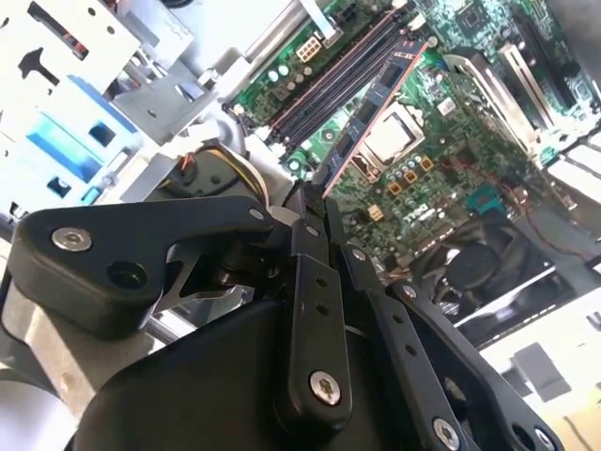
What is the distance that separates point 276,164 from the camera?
0.37 m

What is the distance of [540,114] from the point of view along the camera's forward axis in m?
0.32

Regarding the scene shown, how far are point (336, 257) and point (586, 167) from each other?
12.61 inches

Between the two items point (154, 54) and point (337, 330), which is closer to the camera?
point (337, 330)

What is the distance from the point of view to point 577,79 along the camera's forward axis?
316 millimetres

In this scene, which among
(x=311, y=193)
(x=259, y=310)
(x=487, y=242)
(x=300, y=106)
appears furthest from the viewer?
(x=300, y=106)

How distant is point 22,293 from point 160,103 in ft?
0.64

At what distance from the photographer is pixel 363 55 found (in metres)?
0.30

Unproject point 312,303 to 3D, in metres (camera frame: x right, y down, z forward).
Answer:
(0.003, 0.017, 0.082)

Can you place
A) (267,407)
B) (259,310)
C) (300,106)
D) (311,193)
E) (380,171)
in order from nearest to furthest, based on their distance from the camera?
(267,407) → (259,310) → (311,193) → (300,106) → (380,171)

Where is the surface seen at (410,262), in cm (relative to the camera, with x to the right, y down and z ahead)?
(10.5, 3.6, 35.0)

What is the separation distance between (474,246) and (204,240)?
0.28m

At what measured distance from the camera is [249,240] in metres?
0.11

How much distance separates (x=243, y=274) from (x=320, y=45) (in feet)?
0.81

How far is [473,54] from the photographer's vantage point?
0.25 m

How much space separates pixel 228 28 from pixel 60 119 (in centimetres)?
18.4

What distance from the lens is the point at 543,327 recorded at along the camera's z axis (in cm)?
24.8

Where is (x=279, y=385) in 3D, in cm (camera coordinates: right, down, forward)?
(-0.3, 2.8, 6.4)

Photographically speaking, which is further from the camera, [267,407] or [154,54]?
[154,54]

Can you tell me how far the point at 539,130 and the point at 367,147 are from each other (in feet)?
0.51

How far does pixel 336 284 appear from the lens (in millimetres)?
95

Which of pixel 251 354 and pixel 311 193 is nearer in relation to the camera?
pixel 251 354

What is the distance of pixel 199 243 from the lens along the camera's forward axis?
0.306 feet
